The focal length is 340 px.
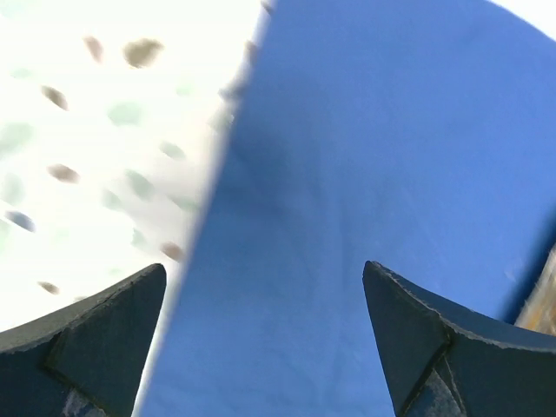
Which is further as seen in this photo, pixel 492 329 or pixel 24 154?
pixel 24 154

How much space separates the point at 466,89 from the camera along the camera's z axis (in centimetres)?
19.6

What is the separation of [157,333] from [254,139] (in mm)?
126

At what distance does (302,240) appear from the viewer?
202 mm

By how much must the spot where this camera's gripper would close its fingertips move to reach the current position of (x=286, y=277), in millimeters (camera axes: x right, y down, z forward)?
(10, 16, 60)

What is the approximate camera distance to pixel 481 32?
0.615 ft

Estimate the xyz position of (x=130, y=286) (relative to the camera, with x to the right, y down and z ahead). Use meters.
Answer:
(-0.052, 0.025, 0.114)

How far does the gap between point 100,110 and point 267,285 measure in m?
0.13

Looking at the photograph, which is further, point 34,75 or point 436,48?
point 436,48

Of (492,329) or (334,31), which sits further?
(334,31)

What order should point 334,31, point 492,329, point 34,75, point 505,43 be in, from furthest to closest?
point 505,43, point 334,31, point 34,75, point 492,329

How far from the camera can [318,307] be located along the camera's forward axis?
220mm

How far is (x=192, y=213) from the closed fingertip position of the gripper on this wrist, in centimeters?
5.8

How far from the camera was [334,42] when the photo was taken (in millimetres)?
170

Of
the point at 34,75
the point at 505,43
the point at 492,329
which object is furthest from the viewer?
the point at 505,43

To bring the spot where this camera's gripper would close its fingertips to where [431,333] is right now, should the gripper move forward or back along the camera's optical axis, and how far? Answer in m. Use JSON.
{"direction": "back", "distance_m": 0.064}

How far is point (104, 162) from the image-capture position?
16.4 cm

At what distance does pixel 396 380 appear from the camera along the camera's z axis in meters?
0.11

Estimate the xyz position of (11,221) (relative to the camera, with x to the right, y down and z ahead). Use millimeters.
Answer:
(-132, 5, 162)

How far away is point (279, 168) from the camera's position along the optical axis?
0.18 metres

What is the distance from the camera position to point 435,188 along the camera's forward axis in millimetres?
212

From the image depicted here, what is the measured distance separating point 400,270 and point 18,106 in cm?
22.8

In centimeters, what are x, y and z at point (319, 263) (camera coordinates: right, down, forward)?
(2.2, 3.2, 21.0)

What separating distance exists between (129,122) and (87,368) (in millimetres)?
115

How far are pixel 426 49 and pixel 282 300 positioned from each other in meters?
0.17

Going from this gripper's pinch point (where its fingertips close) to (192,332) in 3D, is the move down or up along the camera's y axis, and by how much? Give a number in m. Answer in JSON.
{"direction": "down", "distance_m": 0.049}

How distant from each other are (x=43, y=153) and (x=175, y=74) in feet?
0.23
